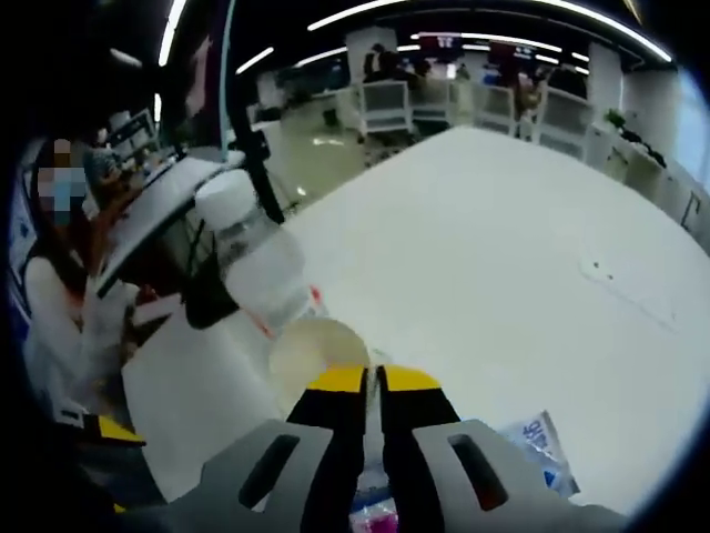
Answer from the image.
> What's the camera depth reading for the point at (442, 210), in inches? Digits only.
13.9
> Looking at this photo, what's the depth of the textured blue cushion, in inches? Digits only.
Can't see any textured blue cushion
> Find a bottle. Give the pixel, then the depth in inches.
(262, 267), 4.8 in
